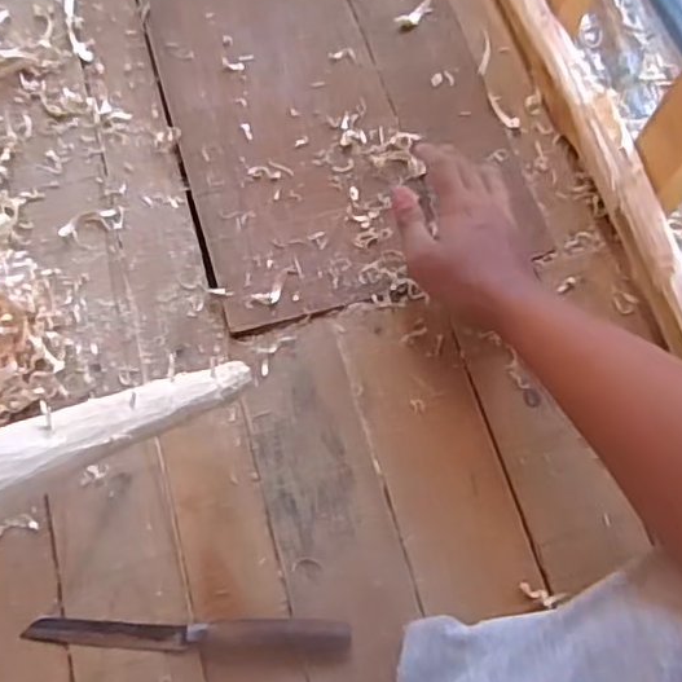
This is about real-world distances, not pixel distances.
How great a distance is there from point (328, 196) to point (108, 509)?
0.997ft

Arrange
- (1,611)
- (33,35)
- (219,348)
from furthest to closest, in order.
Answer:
(33,35), (219,348), (1,611)

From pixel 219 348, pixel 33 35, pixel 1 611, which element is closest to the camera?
pixel 1 611

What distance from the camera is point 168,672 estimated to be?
0.52 m

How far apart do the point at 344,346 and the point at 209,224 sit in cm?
15.0

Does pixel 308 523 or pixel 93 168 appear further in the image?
pixel 93 168

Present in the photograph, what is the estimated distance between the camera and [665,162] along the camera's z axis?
1.988ft

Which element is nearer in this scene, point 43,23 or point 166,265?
point 166,265

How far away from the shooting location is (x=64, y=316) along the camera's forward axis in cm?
59.8

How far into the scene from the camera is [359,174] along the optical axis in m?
0.66

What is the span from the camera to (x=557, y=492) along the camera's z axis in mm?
581

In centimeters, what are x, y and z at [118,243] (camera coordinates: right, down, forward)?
(-18.2, -8.0, 63.2)

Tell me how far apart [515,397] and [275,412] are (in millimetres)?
184

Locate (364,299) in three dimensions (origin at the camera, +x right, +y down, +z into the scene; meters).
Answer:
(0.018, -0.033, 0.622)

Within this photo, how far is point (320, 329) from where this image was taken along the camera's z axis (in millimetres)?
611

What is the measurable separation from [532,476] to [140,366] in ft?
0.99

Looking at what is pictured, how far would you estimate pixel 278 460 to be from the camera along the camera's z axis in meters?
0.58

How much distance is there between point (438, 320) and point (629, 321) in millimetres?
154

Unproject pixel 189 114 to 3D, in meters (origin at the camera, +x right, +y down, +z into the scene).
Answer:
(-0.134, -0.200, 0.678)

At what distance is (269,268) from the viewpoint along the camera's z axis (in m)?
0.62

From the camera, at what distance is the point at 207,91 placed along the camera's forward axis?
0.69 meters

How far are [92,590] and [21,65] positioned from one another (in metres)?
0.46

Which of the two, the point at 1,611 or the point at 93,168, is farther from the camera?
the point at 93,168
